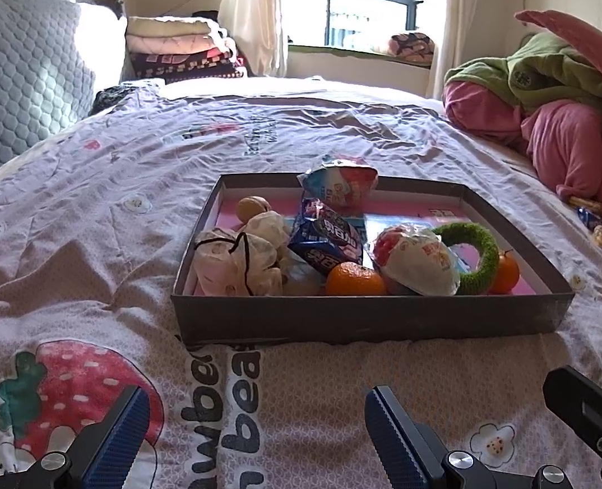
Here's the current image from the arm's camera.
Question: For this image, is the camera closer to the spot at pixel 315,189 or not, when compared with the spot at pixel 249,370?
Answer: No.

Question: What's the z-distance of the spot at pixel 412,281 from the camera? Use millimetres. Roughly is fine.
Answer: Estimated at 209 millimeters.

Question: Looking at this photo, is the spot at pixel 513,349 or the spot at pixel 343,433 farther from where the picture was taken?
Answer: The spot at pixel 513,349.

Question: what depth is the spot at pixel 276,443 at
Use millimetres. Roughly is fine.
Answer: Maybe 147 millimeters.

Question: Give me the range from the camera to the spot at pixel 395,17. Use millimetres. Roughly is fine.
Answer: The spot at pixel 395,17 sits about 2985 millimeters away.

